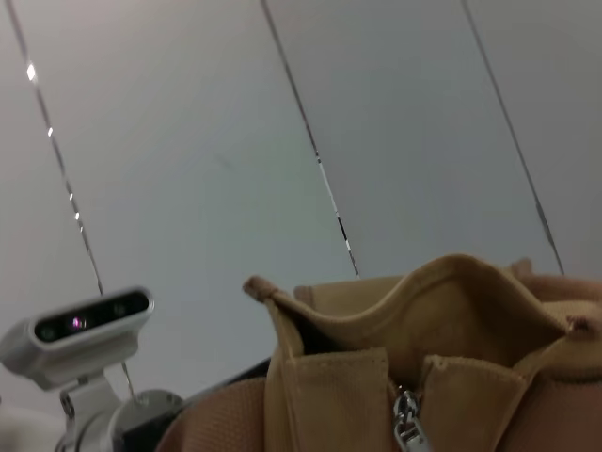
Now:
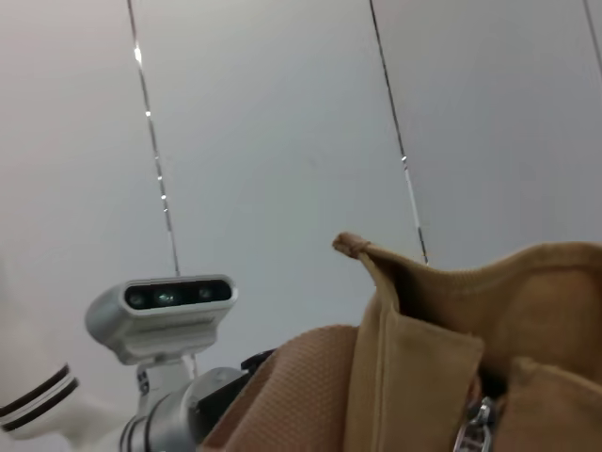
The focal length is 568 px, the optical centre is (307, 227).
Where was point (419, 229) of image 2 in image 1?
[338, 218]
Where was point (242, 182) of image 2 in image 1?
[157, 190]
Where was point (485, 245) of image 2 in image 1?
[399, 225]
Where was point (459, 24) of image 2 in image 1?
[350, 17]
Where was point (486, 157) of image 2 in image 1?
[390, 142]
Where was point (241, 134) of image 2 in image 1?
[150, 142]
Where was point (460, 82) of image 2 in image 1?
[358, 73]
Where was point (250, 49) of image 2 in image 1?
[150, 57]
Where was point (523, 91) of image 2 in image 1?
[415, 77]
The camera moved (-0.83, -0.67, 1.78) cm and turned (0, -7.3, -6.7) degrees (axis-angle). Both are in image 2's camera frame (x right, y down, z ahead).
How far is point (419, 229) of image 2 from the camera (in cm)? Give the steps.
Match in image 1: (338, 218)
Lens distortion: small
Without the rotation = (338, 218) rotated by (0, 7.3, 6.7) degrees = (412, 226)
Disparity in x = 412 − 419 = -7 px, too small to triangulate
Depth ≈ 93.4 cm
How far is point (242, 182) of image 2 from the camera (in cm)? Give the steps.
Match in image 1: (157, 190)
Lens distortion: small
Without the rotation = (157, 190) rotated by (0, 7.3, 6.7) degrees = (237, 178)
Disparity in x = 237 − 242 = -5 px, too small to triangulate
Depth ≈ 84.8 cm
